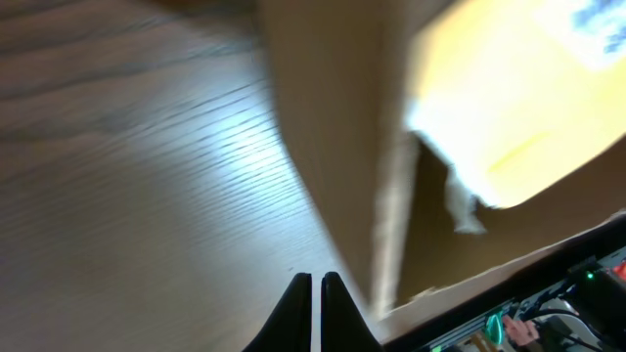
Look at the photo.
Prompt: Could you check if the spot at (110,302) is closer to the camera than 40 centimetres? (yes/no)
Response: yes

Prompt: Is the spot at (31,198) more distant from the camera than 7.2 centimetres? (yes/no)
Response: yes

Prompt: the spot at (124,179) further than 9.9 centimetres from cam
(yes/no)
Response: yes

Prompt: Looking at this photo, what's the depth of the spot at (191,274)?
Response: 20.0 centimetres.

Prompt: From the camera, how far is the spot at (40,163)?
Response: 13.1 centimetres.

